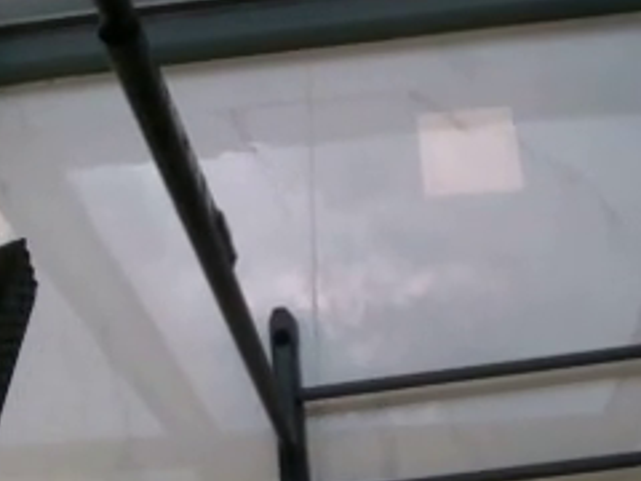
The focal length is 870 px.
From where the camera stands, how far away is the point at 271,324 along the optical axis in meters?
1.182

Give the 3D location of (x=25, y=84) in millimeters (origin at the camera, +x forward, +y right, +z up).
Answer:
(1514, -517, 270)

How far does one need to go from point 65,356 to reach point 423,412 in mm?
512

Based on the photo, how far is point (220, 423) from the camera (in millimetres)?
1153

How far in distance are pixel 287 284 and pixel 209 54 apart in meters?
0.464

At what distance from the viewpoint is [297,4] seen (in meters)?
1.479

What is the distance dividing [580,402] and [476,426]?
5.42 inches

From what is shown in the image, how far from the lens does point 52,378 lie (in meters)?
1.210

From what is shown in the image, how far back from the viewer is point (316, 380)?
1.173 m

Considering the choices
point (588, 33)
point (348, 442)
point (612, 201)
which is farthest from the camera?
point (588, 33)

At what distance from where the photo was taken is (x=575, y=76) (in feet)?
4.618

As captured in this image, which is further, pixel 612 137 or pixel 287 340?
pixel 612 137

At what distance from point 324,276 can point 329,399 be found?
190 millimetres

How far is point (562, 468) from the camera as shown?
3.499 feet

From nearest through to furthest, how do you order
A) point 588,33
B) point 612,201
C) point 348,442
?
point 348,442 → point 612,201 → point 588,33

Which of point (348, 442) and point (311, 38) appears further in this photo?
point (311, 38)

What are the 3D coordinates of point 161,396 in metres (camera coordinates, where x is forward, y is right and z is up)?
(1.181, -0.220, -0.217)

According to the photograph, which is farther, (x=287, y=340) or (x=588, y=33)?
(x=588, y=33)

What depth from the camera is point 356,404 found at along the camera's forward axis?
1150 millimetres

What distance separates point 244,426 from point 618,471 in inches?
18.83

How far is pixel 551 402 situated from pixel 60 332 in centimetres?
69.4

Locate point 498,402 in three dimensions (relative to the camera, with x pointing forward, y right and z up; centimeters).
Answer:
(113.2, 23.0, -21.3)

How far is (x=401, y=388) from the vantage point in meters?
1.156
